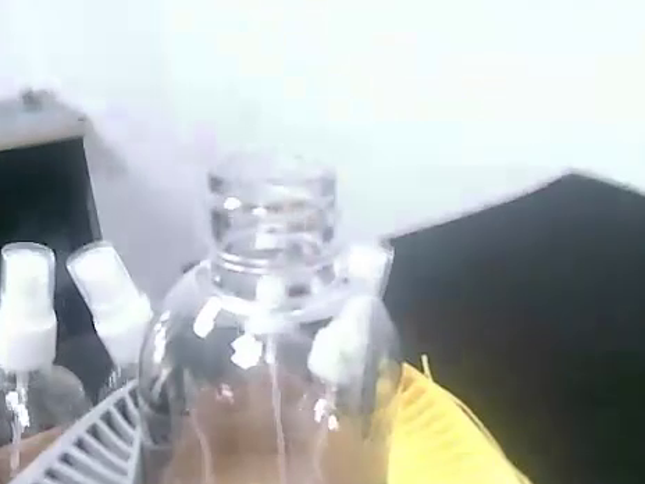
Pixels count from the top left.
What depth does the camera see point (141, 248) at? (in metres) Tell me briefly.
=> 1.858 m or so.
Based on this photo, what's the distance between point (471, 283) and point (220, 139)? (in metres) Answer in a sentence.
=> It's about 0.986 m.
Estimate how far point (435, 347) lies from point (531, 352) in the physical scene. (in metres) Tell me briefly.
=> 0.064 m or so.
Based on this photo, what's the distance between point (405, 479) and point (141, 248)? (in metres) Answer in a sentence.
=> They're about 1.850 m apart.
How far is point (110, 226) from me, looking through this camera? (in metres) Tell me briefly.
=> Around 1.832 m.
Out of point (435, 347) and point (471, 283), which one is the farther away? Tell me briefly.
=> Point (471, 283), by depth.
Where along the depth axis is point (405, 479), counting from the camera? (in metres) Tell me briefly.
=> Estimated at 0.093 m.
